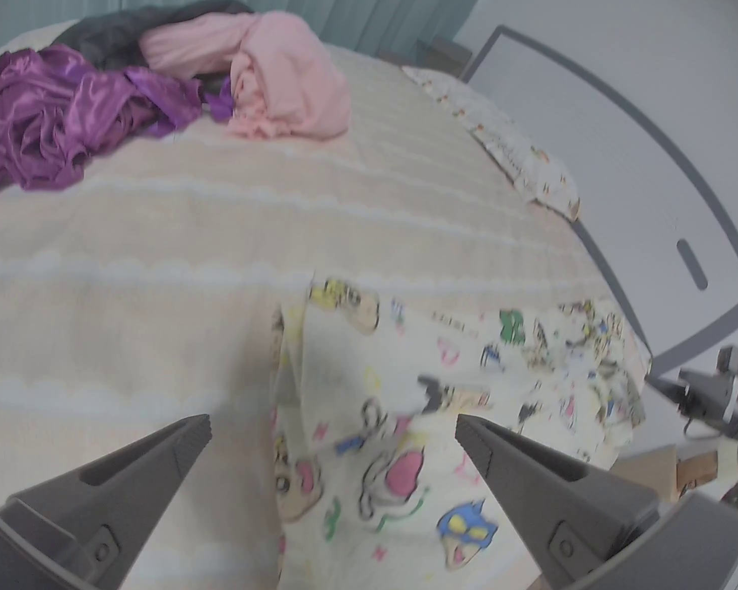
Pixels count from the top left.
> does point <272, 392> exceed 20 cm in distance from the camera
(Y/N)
N.
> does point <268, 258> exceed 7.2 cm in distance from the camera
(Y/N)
Y.
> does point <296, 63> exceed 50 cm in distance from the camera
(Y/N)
N.
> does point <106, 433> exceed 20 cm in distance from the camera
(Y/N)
N.
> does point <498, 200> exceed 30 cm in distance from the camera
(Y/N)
Y.
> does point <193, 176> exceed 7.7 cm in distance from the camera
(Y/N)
Y.
